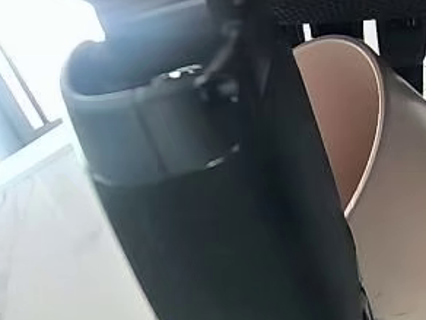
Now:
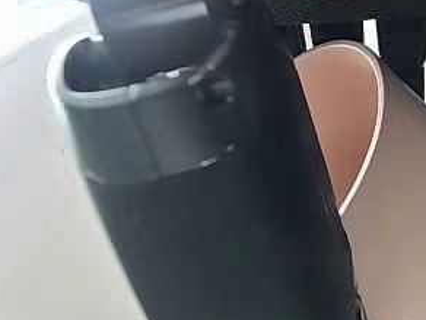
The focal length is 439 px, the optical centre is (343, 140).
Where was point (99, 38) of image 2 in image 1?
on the gripper
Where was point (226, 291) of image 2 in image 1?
on the gripper
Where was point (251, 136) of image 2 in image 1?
on the gripper
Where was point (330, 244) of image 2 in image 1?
on the gripper
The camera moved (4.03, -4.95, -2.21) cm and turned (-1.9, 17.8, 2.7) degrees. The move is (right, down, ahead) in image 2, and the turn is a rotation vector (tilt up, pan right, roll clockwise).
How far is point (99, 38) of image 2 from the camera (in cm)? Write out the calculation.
Match in image 1: it moves with the camera, so can't triangulate
Depth ≈ 5.5 cm
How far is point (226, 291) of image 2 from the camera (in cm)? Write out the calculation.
Match in image 1: it moves with the camera, so can't triangulate
Depth ≈ 6.2 cm
